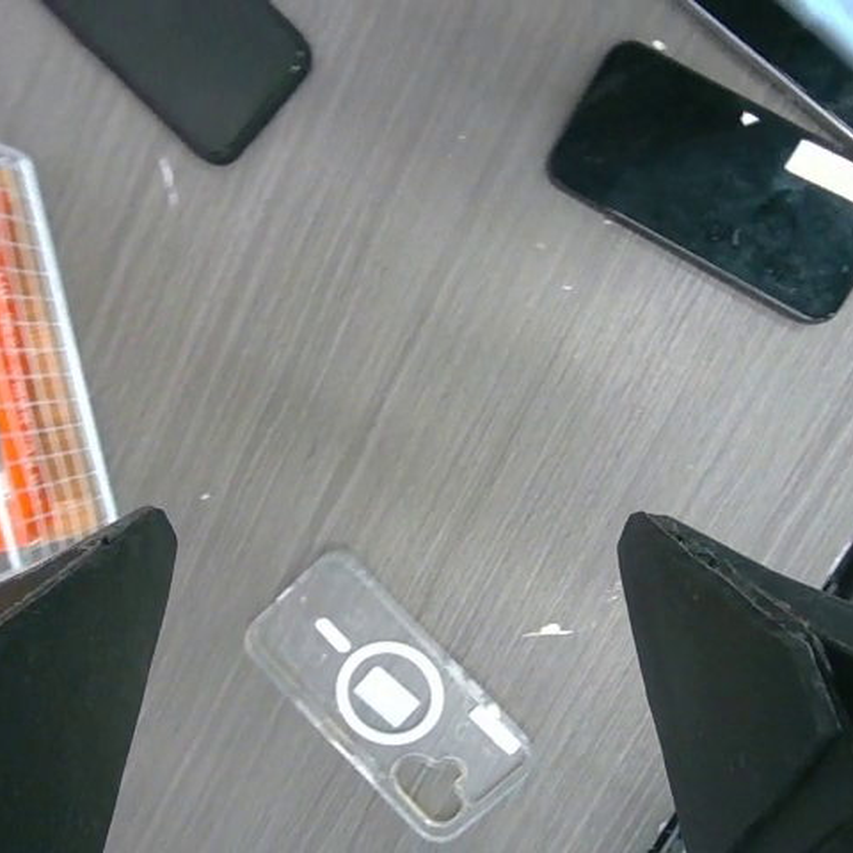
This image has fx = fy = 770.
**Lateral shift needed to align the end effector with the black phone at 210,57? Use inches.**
4 to the left

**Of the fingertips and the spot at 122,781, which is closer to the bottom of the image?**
the spot at 122,781

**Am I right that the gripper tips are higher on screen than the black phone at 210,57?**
no

